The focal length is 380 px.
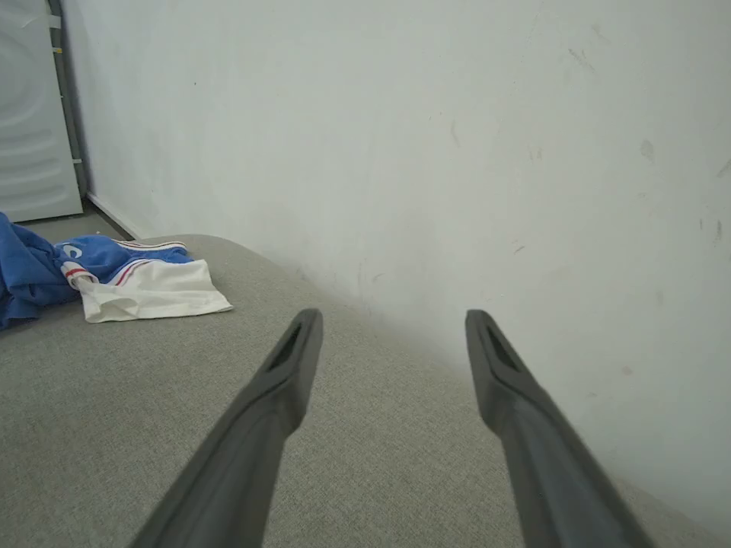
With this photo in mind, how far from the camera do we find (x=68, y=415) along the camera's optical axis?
28.4 cm

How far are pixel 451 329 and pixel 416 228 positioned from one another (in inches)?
5.84

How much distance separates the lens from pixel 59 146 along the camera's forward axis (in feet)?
4.629

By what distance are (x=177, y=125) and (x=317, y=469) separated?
0.921 metres

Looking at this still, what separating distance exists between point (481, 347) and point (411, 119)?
1.441ft

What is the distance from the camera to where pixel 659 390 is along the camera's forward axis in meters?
0.354

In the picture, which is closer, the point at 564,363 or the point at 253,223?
the point at 564,363

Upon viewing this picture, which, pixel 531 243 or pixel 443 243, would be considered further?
pixel 443 243

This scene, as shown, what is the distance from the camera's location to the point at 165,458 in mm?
262

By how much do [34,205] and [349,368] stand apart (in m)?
1.624

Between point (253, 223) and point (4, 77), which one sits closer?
point (253, 223)

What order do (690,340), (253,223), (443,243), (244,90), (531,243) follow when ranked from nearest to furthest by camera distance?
(690,340), (531,243), (443,243), (244,90), (253,223)

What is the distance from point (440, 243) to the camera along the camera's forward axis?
49.7 cm

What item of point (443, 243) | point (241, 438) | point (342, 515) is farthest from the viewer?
point (443, 243)

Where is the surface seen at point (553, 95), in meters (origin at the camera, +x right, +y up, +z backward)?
(0.184, 0.176, -0.355)

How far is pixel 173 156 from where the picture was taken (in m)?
0.989

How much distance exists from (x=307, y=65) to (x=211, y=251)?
1.045ft

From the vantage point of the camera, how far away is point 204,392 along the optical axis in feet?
1.043

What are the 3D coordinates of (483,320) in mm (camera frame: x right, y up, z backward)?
(32, -13, -101)

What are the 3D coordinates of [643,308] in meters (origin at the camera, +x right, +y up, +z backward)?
(0.270, -0.034, -0.346)

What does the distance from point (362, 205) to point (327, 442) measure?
14.64 inches

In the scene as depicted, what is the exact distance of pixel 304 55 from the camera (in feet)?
1.887

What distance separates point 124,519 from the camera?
225 millimetres
